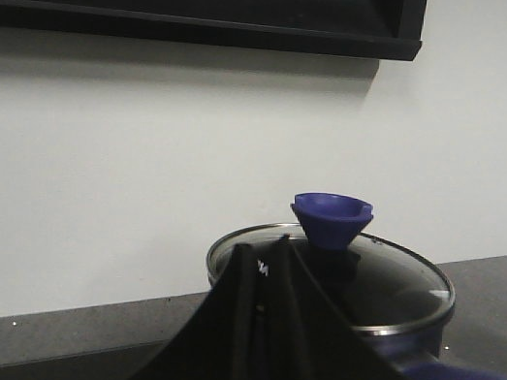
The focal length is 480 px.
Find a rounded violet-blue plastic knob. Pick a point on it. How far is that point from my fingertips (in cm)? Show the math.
Where the fingertips would meet: pixel (262, 277), depth ≈ 11.6 cm
Rounded violet-blue plastic knob: pixel (332, 218), depth ≈ 30.6 cm
Forward = object depth − fingertip depth = 30.6 − 11.6 = 19.0 cm
Right of the fingertips ≈ 4.4 cm
Down from the fingertips ≈ 1.6 cm
Total distance = √(forward² + right² + down²) = √(19.0² + 4.4² + 1.6²) = 19.6 cm
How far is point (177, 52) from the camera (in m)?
0.532
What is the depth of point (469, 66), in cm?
69.0
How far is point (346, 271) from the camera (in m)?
0.310
